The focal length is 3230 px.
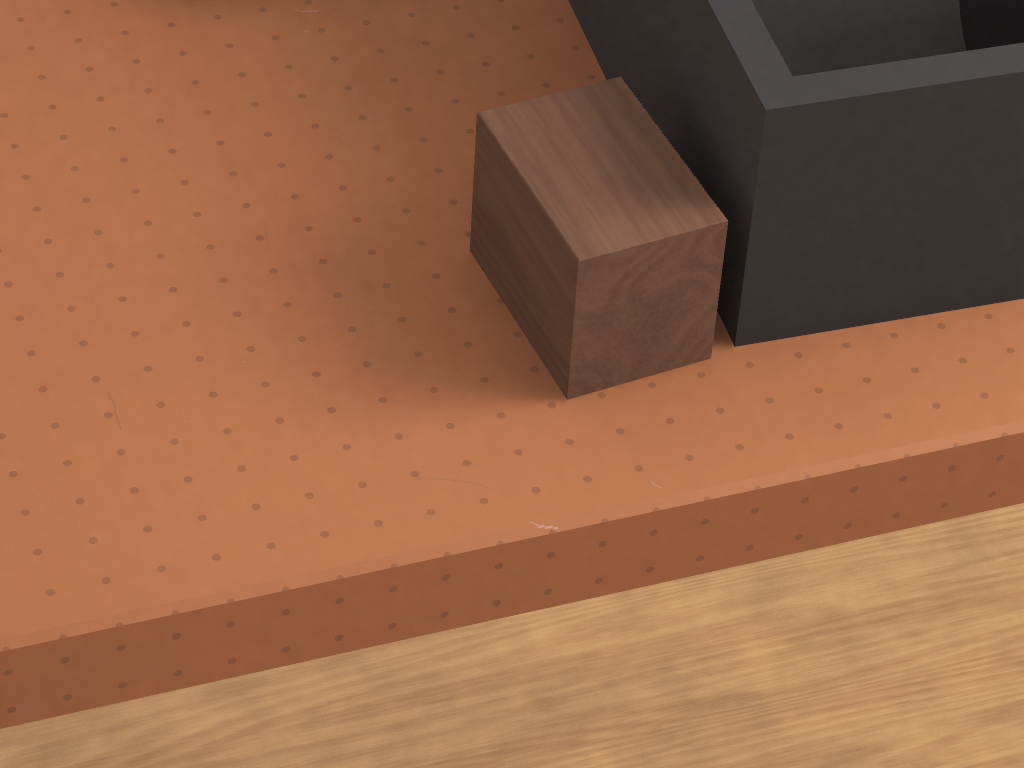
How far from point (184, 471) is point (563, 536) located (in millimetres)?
90

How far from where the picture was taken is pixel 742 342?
79.3 centimetres

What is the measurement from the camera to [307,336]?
78.8 centimetres

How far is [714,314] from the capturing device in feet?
2.554

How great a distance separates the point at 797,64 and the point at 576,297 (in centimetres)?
14.7

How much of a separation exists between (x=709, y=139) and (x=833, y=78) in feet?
0.150

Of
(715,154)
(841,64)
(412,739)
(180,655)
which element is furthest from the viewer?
(412,739)

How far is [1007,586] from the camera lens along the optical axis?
2.009m

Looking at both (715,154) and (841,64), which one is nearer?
(715,154)

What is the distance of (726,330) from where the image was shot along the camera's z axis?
797mm

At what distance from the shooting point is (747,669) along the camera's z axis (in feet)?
6.396

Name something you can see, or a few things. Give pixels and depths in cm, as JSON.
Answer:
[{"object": "block", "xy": [596, 236], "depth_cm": 75.1}]

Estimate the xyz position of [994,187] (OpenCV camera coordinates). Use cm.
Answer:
(11.6, -4.7, 78.0)

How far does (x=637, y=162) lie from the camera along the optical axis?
77.1 centimetres

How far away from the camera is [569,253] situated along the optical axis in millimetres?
749

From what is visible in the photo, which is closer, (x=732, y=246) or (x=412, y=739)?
(x=732, y=246)

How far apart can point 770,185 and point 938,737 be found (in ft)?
3.951

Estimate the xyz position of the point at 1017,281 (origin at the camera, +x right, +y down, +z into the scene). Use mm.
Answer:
(126, -26, 805)
